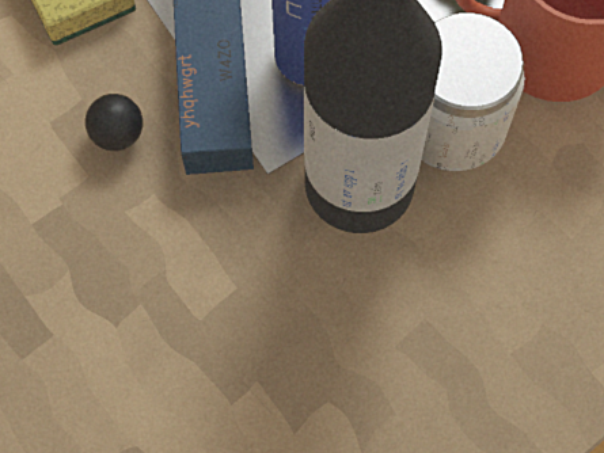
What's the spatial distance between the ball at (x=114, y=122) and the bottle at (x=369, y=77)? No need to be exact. 240 mm
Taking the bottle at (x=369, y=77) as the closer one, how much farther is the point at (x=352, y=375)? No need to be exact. 154 mm
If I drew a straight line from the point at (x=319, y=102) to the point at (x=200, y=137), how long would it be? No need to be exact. 156 mm
